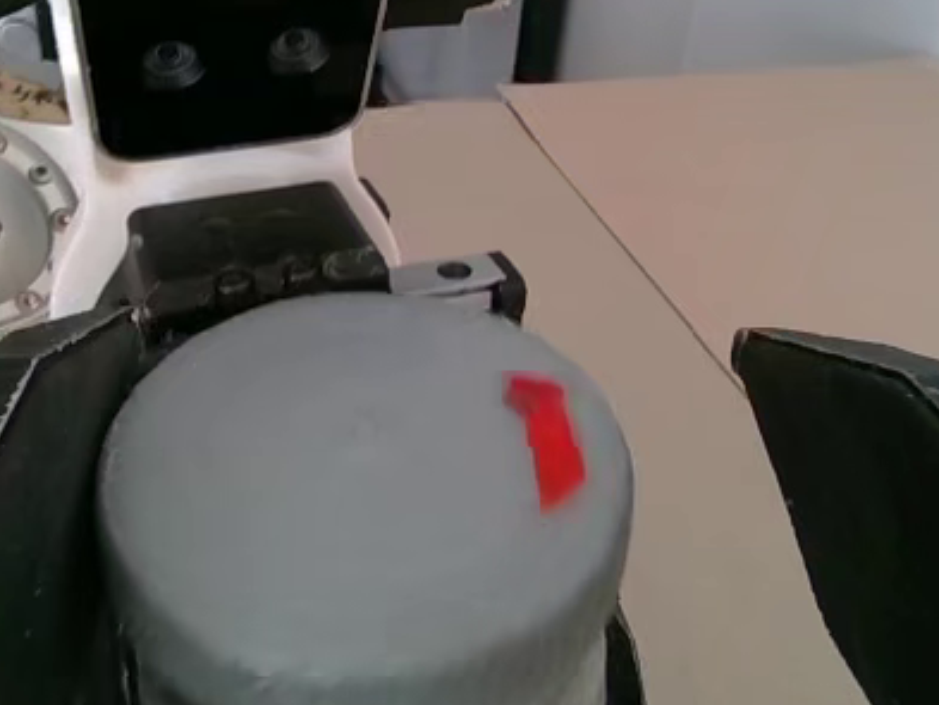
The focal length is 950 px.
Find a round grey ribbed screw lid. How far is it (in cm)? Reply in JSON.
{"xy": [335, 548], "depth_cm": 7.4}
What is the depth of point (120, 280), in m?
0.150
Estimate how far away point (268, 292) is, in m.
0.132
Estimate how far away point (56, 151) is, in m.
0.217
